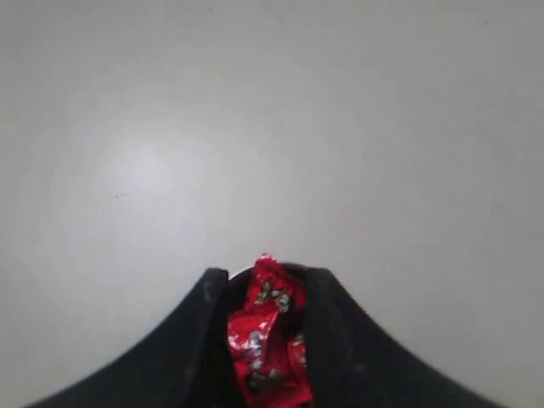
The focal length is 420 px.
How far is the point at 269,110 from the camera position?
30.0 centimetres

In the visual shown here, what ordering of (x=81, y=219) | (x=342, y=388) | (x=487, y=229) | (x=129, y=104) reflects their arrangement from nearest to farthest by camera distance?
(x=342, y=388), (x=487, y=229), (x=81, y=219), (x=129, y=104)

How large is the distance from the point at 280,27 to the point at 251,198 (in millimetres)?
149

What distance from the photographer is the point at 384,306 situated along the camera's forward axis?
23.2 centimetres

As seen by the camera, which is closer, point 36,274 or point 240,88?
point 36,274

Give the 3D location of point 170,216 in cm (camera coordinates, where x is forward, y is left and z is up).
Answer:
(27.4, 6.6, -1.9)

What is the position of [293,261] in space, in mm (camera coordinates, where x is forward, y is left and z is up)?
(250, -13, -44)

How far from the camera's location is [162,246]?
26.5 centimetres

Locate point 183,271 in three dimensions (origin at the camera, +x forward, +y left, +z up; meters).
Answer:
(0.256, 0.054, -0.052)

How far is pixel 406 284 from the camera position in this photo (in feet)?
0.773

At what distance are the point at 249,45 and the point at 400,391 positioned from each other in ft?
0.998

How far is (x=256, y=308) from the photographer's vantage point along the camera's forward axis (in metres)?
0.170

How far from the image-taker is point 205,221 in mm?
269

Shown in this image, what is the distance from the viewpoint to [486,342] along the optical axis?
218 mm

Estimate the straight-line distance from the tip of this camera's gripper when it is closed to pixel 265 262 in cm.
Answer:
5.1

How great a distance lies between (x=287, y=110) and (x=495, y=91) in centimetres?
13.8

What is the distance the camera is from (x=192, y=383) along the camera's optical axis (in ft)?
0.216

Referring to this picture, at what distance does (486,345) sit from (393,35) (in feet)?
0.717

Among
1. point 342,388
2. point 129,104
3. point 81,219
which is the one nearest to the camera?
point 342,388

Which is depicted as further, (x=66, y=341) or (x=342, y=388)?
(x=66, y=341)

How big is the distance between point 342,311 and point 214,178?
0.656ft

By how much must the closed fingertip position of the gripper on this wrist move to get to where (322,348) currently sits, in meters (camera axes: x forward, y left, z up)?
(-0.027, -0.012, -0.004)

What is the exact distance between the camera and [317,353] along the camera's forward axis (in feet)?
0.327

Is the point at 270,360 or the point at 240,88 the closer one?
the point at 270,360

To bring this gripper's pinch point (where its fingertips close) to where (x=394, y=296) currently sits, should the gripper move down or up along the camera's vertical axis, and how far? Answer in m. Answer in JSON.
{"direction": "down", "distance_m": 0.029}

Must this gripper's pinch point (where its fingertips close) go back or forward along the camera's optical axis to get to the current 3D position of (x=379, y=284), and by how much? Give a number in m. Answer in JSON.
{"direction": "forward", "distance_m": 0.118}

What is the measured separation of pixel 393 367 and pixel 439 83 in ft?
0.851
